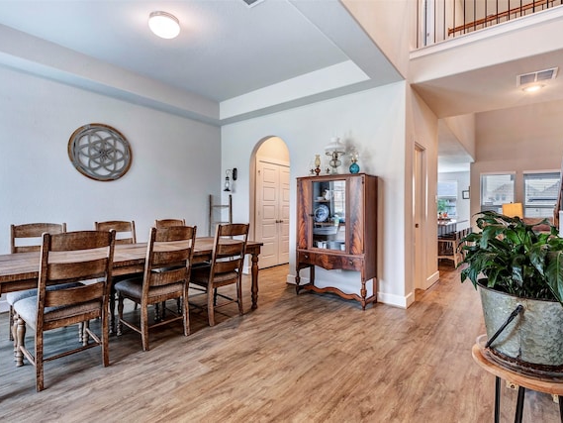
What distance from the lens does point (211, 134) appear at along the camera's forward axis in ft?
17.4

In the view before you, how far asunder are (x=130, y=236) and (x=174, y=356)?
93.9 inches

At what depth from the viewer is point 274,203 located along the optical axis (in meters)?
5.74

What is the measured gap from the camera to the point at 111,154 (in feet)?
13.3

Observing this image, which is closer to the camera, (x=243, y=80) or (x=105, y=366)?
(x=105, y=366)

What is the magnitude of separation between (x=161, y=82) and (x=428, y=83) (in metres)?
3.49

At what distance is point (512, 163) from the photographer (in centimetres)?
764

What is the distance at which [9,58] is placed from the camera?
10.1ft

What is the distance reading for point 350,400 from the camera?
5.88ft

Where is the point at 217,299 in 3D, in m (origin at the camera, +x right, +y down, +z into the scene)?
(-0.79, 1.08, 3.68)

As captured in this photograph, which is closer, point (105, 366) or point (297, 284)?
point (105, 366)

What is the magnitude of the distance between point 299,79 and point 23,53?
3059 millimetres

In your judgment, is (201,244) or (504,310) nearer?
(504,310)

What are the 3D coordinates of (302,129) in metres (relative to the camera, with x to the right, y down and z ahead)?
(0.30, -1.19, 4.35)

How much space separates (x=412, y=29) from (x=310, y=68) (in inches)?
49.2

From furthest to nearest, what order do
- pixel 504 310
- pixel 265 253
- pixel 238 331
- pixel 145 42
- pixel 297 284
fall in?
1. pixel 265 253
2. pixel 297 284
3. pixel 145 42
4. pixel 238 331
5. pixel 504 310

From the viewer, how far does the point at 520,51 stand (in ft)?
9.27

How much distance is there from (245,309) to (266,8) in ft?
9.77

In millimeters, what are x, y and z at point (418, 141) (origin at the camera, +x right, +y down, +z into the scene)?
(1754, -902, 3864)

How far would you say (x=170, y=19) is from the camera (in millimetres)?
2752

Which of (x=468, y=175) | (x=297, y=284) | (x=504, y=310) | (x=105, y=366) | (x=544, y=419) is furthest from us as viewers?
(x=468, y=175)

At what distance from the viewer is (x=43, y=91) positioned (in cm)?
350

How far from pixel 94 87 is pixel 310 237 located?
10.8ft
